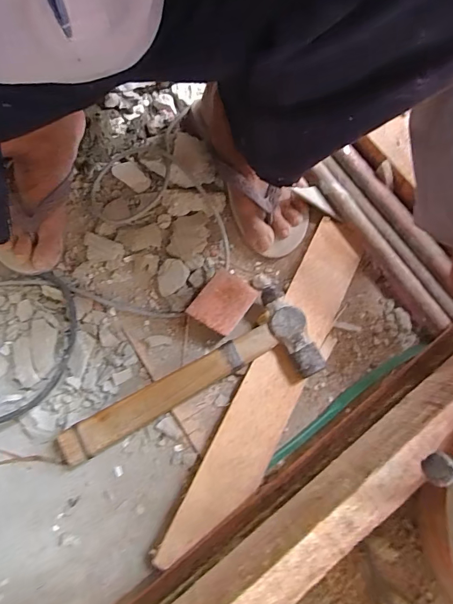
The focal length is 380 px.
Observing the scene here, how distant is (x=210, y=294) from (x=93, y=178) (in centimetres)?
24.5

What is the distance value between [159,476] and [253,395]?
0.465ft

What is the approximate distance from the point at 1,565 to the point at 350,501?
37.6 centimetres

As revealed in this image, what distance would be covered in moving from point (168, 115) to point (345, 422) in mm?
471

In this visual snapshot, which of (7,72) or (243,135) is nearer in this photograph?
(7,72)

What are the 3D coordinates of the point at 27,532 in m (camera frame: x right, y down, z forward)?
(-0.218, 0.252, 0.417)

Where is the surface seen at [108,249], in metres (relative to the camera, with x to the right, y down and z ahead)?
(-0.152, -0.068, 0.491)

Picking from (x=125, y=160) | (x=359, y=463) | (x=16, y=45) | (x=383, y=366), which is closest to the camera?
(x=16, y=45)

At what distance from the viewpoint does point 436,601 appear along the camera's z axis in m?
0.391

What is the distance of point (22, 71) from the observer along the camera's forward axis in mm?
204

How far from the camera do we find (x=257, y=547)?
0.319m

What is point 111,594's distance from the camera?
40.4 centimetres

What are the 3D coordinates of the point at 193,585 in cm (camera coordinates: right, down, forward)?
(-2.9, 24.6, 33.1)

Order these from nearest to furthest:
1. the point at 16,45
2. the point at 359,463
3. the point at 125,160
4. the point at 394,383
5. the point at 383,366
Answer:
the point at 16,45, the point at 359,463, the point at 394,383, the point at 383,366, the point at 125,160

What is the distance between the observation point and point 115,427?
1.350ft

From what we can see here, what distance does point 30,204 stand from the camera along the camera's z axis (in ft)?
1.578

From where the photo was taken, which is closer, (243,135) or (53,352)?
(243,135)

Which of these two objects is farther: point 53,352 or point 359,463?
point 53,352

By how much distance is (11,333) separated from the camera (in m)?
0.478

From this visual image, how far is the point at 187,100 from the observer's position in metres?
0.554

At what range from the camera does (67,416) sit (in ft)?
1.462

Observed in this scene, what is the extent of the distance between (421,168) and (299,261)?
181mm

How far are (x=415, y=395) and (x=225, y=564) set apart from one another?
9.00 inches
